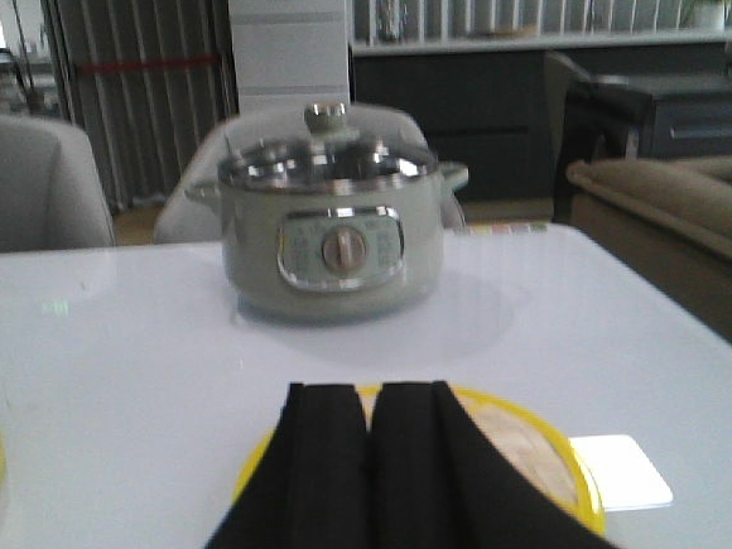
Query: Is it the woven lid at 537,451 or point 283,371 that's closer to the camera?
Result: the woven lid at 537,451
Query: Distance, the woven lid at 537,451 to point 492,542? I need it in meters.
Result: about 0.346 meters
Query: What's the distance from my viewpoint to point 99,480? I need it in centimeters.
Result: about 42.5 centimeters
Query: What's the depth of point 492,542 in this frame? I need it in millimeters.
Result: about 75 millimeters
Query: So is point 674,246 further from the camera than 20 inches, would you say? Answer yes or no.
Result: yes
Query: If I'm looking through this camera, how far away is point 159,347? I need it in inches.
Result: about 23.7 inches
